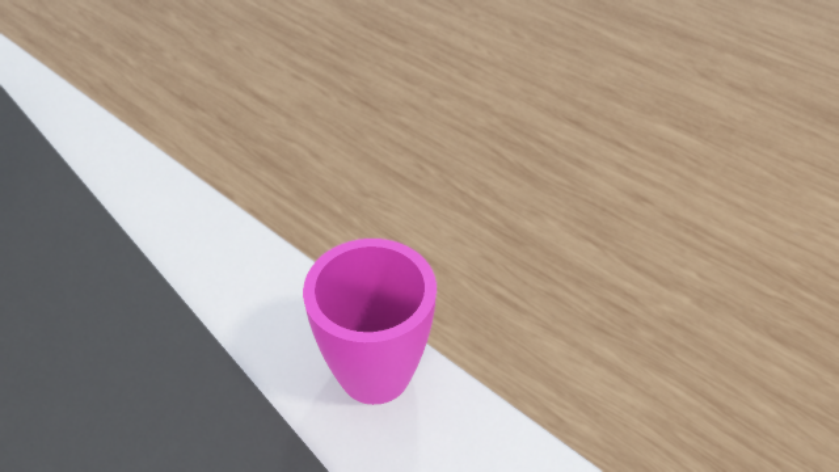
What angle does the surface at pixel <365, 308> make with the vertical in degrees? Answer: 11
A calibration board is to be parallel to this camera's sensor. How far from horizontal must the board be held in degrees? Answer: 43
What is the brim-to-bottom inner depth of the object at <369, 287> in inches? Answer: 2.2
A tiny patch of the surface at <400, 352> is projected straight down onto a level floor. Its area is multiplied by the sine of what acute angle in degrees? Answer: 5
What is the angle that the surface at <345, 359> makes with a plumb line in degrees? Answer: 6
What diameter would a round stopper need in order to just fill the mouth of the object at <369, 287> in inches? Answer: 1.7
